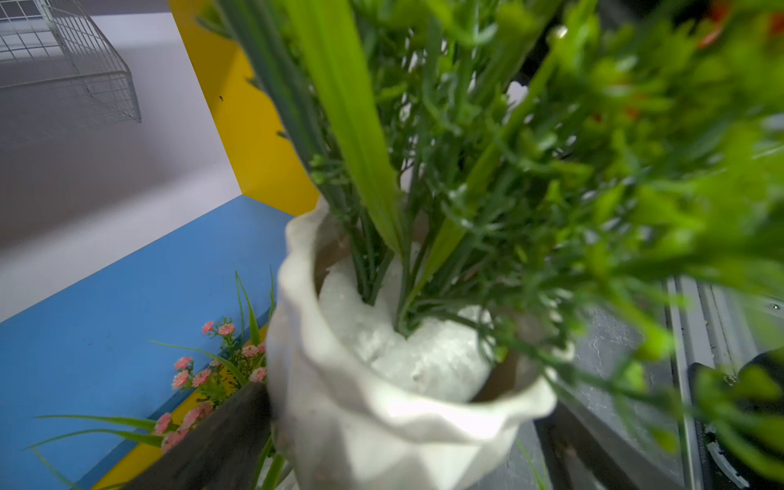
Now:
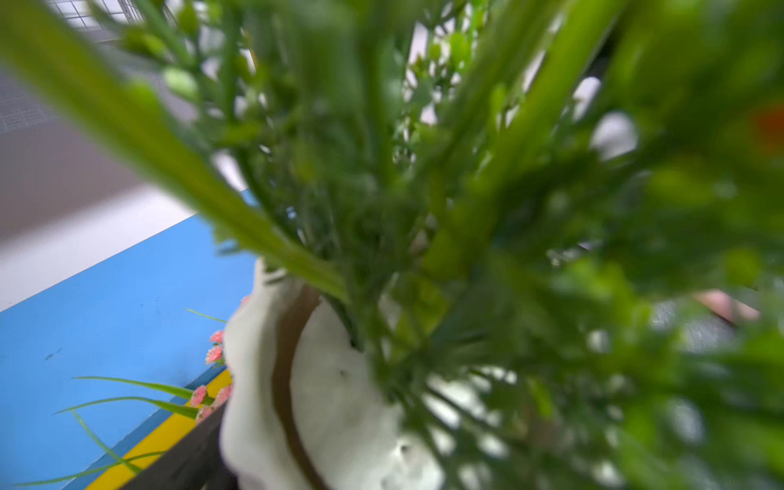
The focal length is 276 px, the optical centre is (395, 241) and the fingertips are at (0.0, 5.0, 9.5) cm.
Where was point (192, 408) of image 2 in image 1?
[156, 437]
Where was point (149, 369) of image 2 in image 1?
[108, 402]
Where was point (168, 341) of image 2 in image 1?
[128, 374]
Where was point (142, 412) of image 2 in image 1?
[106, 444]
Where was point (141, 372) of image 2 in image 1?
[99, 406]
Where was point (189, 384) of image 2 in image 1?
[152, 414]
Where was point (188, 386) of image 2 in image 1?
[150, 416]
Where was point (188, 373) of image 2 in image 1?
[149, 405]
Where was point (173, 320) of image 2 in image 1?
[132, 353]
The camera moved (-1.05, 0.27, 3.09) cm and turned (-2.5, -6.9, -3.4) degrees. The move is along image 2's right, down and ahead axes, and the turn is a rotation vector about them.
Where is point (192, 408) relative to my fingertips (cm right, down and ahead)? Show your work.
Same point in image 1: (156, 437)
Lens distortion: small, but non-square pixels can throw off triangulation
Depth by eye ≈ 16.4 cm
Right of the camera ≈ -12.1 cm
Down from the camera ≈ 9.4 cm
From the fingertips = (right, down, depth) - fingertips = (-12.1, 9.4, 16.4) - (0.0, 5.0, 9.5) = (-12.1, 4.4, 6.9) cm
Between the fingers? no
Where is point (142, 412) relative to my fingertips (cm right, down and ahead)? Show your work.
Same point in image 1: (106, 444)
Lens distortion: small
Corrected for the turn = (106, 444) rotated by (2.5, 6.9, 3.4) degrees = (165, 392)
Parallax in x = 165 - 142 = 23 px
Pixels from centre = 165 - 395 = -230 px
Depth = (focal length * move right - pixels from centre * move ahead) / parallax = (276 * (-1.05) - (-230) * 3.09) / 23 = (-289.8 - (-710.7)) / 23 = 420.9 / 23 = 18.3 cm
Right of the camera ≈ -16.8 cm
Down from the camera ≈ 10.6 cm
From the fingertips = (right, down, depth) - fingertips = (-16.8, 10.6, 18.3) - (0.0, 5.0, 9.5) = (-16.8, 5.6, 8.8) cm
Between the fingers? no
